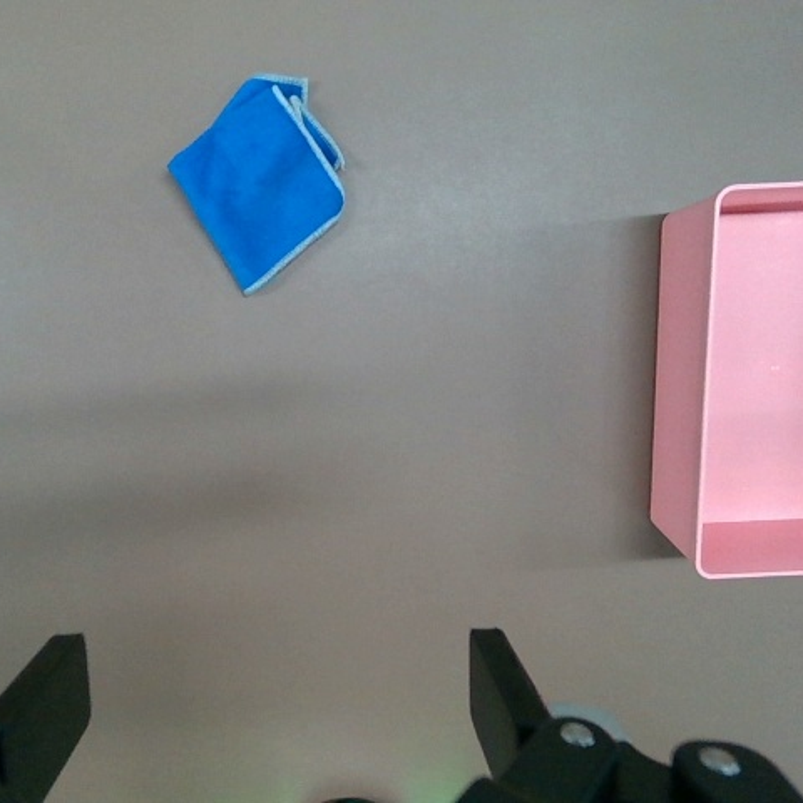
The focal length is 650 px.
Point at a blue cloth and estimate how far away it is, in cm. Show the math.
Position in the image: (258, 181)
Edge pixels: (224, 106), (310, 245)
Size in pixels = √((310 − 224)² + (245 − 106)²) = 163 px
True size ≈ 14.3 cm
Distance = focal length × true size ÷ size in pixels = 650 × 14.3 ÷ 163 = 57.0 cm
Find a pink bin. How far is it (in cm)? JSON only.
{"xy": [680, 383], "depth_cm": 56.5}
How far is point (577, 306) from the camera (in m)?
0.604
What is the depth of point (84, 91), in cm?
57.9
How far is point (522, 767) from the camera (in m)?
0.098
